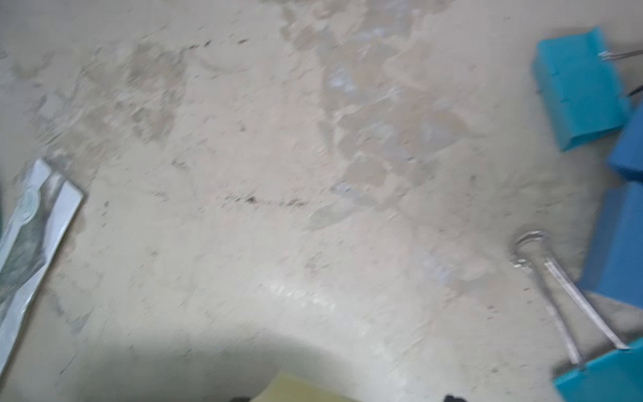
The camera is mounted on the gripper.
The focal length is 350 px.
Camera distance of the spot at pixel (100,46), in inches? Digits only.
14
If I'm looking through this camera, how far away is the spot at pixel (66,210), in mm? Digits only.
332
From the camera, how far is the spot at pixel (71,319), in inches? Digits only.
12
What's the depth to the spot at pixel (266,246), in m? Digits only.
0.25
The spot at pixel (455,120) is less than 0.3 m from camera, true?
yes
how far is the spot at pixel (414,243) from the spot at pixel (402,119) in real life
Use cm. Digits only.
7
